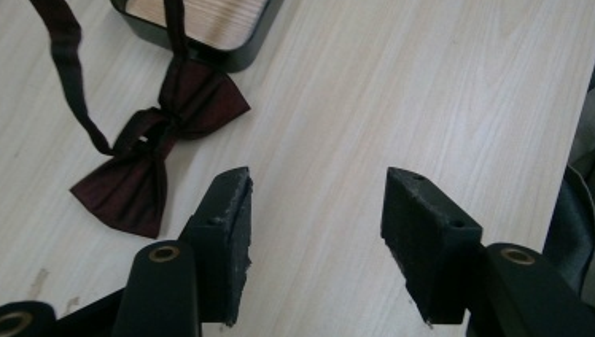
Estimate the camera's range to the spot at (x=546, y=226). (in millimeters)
The spot at (x=546, y=226) sits about 232 millimeters away.
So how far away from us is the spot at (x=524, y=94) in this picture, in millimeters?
250 millimeters or so.
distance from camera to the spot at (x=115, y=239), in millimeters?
The camera is 213 millimeters from the spot at (x=115, y=239).
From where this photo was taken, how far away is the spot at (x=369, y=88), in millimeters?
Its depth is about 244 millimeters.
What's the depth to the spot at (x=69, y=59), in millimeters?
Looks like 149 millimeters.
